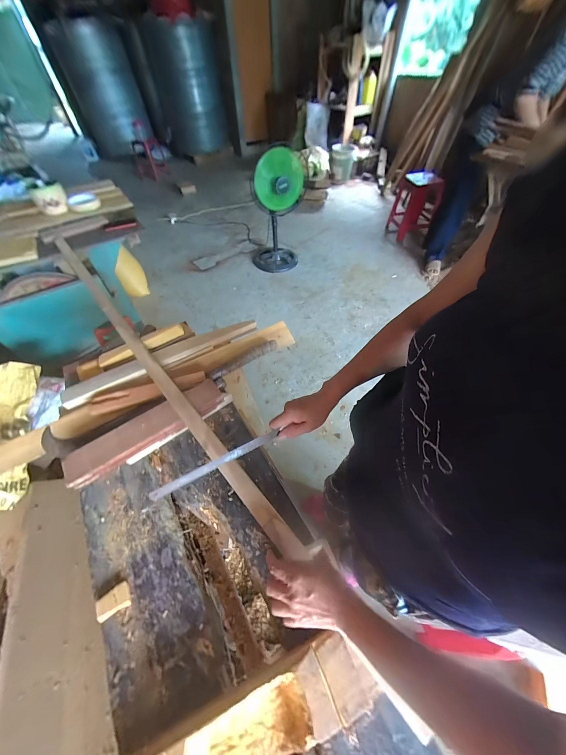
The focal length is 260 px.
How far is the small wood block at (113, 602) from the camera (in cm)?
47.0
